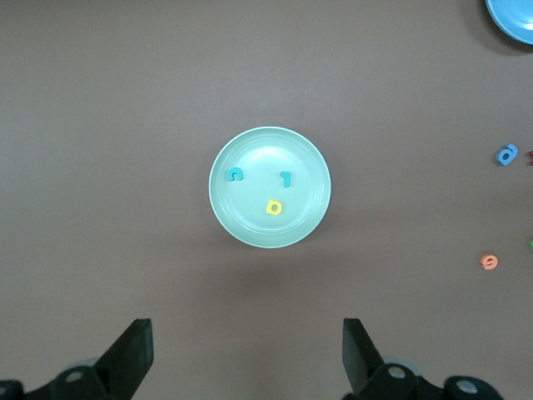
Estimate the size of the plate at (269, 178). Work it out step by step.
Actual size ≈ 19.4 cm
Edge pixels: (209, 187), (330, 187)
Size in the image = 330 − 209 = 121 px
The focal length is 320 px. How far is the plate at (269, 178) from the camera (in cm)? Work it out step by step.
Depth = focal length × actual size / size in the image = 320 × 19.4 / 121 = 51.3 cm
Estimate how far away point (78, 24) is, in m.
0.509
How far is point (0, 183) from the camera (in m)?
0.548
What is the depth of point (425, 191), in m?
0.546
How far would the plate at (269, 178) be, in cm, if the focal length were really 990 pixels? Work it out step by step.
Depth = focal length × actual size / size in the image = 990 × 19.4 / 121 = 158.7 cm
